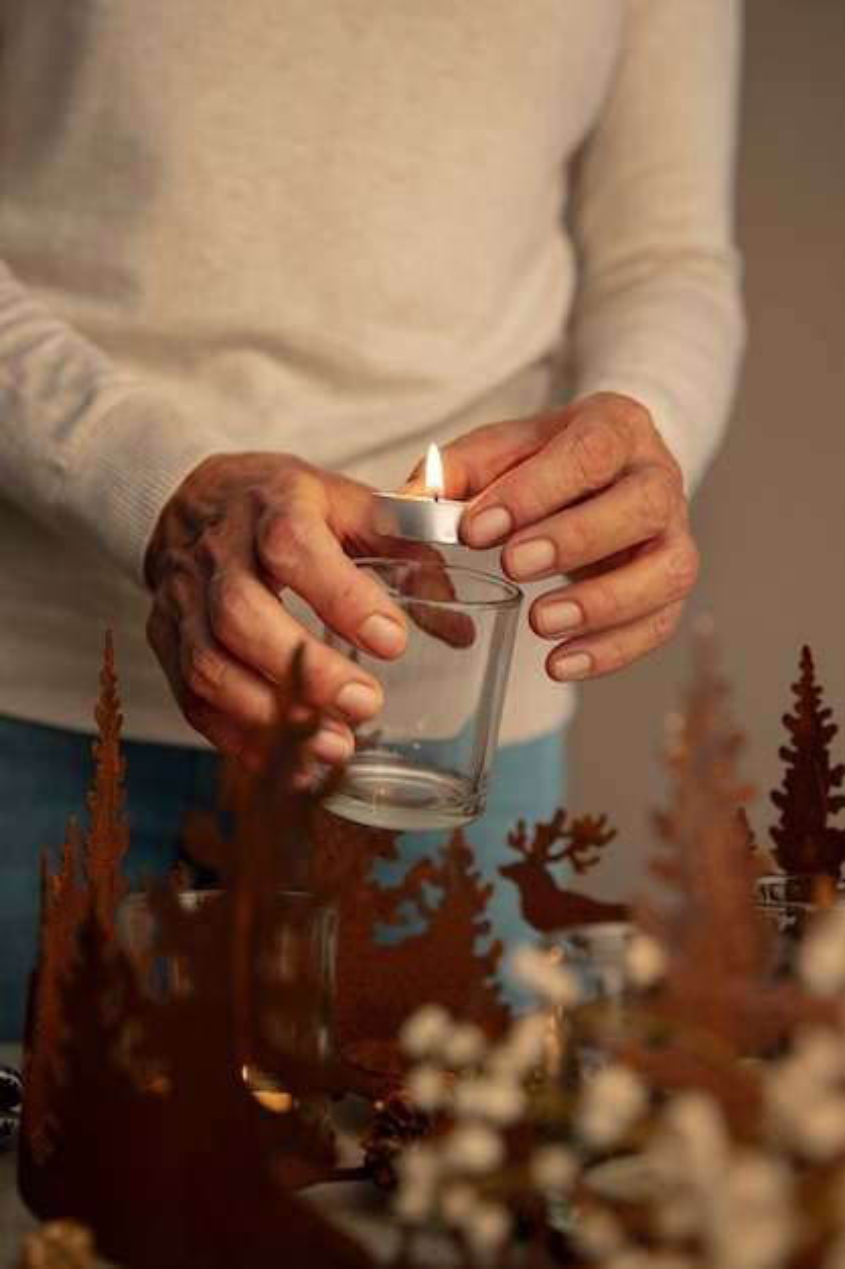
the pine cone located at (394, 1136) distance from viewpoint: 778 mm
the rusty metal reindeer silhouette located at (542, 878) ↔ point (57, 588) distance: 324 mm
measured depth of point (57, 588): 1119 mm
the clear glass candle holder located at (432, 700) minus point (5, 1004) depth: -308 mm
